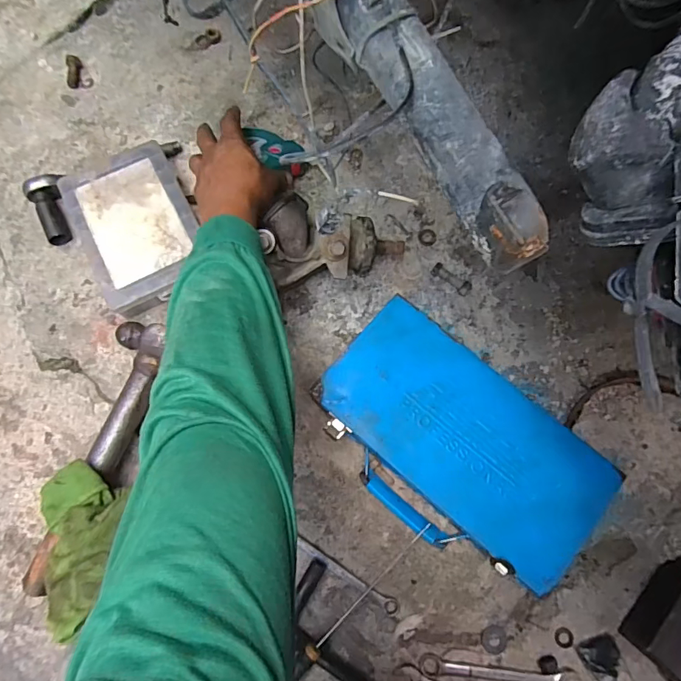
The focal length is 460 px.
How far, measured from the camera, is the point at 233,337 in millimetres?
312

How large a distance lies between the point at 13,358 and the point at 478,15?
0.838 m

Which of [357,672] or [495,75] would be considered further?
[495,75]

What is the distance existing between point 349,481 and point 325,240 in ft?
0.887

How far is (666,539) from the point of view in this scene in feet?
0.996

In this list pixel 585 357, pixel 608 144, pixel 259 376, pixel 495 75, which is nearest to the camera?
pixel 608 144

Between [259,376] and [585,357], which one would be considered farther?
[585,357]

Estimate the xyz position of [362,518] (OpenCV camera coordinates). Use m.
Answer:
(0.025, 0.202, 0.523)

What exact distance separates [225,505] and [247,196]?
319mm

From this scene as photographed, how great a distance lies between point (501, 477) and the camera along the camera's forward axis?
468 millimetres

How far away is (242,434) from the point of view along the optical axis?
25.7cm

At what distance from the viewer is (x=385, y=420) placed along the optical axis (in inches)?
19.20

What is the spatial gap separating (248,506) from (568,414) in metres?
0.432

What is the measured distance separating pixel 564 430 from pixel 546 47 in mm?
567

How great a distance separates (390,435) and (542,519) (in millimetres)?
169

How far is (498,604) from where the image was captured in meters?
0.495

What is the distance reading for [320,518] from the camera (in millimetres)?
532

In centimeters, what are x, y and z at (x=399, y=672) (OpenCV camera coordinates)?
(6.3, 35.5, 49.2)

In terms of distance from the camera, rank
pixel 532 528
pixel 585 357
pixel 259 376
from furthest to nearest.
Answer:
pixel 585 357
pixel 532 528
pixel 259 376

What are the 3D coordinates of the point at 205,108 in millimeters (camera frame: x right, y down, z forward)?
(-194, -332, 660)

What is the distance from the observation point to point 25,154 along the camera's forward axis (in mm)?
647

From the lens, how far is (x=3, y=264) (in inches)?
24.51
